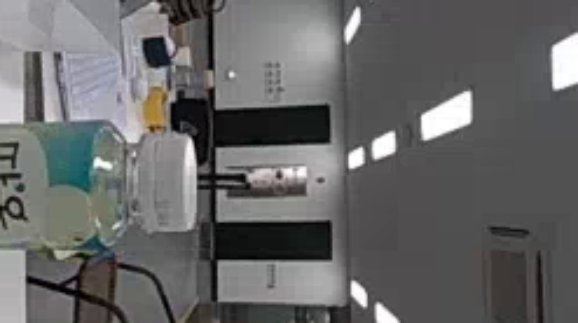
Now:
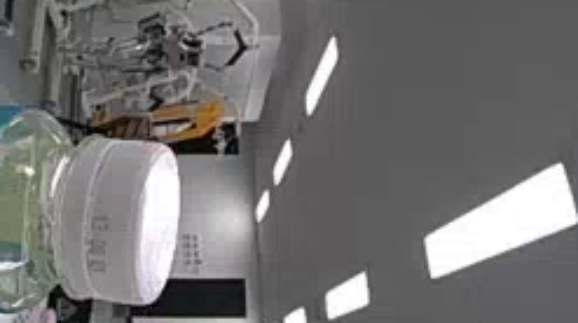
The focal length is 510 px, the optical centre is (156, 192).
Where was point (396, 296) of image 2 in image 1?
[504, 114]
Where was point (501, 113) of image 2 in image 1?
out of view
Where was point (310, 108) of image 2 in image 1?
out of view
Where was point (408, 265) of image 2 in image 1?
[528, 78]
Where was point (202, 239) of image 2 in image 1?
[284, 66]
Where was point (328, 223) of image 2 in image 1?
[430, 40]
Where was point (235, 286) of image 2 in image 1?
[319, 112]
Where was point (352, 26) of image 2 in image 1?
out of view
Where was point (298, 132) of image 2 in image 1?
out of view
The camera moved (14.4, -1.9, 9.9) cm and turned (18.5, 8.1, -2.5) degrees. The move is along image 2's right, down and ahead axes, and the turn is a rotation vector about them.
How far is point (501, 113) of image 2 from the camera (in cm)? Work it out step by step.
Match in image 1: out of view, so can't triangulate
Estimated depth ~ 262.1 cm
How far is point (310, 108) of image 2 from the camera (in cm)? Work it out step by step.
Match in image 1: out of view, so can't triangulate
Estimated depth ~ 595.1 cm
